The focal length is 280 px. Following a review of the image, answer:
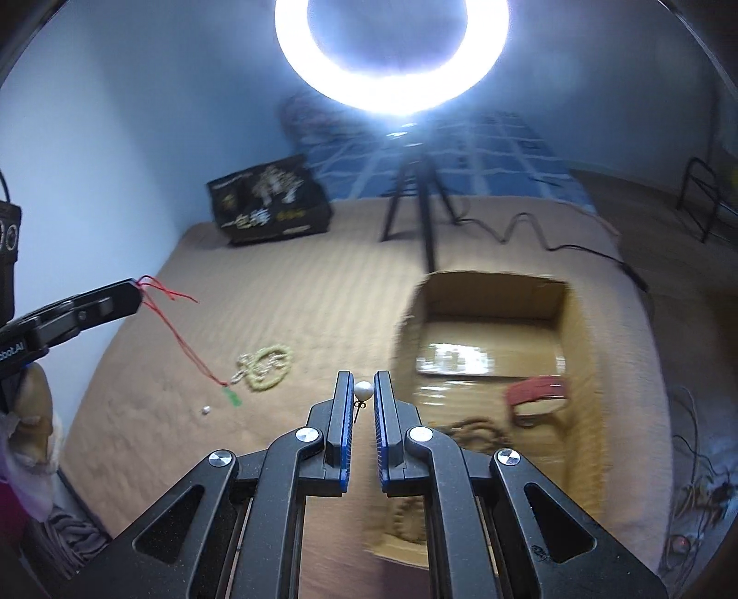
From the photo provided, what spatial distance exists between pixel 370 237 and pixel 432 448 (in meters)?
0.427

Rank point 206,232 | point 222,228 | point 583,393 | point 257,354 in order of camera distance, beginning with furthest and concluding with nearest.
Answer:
point 206,232 → point 222,228 → point 257,354 → point 583,393

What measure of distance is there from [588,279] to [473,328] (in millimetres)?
207

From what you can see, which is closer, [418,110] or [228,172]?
[418,110]

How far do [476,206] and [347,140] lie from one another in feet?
2.452

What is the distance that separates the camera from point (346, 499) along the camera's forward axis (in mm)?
213

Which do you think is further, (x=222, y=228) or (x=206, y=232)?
(x=206, y=232)

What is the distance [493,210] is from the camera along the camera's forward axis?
447mm

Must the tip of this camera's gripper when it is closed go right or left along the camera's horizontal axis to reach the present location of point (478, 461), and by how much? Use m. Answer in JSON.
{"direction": "right", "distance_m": 0.033}

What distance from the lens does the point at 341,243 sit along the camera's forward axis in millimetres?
473

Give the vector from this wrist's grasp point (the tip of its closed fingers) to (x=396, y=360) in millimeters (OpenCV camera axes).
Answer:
(26, 9, 103)

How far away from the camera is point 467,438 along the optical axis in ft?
0.717

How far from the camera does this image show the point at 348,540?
0.609ft

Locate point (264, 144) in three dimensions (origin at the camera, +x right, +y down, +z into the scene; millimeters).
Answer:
(-383, -629, 930)

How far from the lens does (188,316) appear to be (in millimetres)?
442

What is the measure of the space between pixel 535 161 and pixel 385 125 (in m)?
0.592

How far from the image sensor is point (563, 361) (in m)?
0.235

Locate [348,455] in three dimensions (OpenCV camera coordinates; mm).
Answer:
(-4, 45, 77)

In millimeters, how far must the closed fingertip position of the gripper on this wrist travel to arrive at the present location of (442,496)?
78

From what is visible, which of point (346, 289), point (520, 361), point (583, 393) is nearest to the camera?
point (583, 393)

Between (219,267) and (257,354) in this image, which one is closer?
(257,354)

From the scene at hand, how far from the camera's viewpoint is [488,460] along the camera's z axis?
69 millimetres

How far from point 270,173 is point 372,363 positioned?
0.373m

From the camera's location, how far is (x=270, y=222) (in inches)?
19.76

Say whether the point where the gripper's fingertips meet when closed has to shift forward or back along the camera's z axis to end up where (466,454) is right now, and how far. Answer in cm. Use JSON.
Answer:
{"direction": "back", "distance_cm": 5.7}

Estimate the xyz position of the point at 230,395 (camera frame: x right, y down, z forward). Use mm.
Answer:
(-166, 111, 316)

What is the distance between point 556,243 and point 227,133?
0.977 m
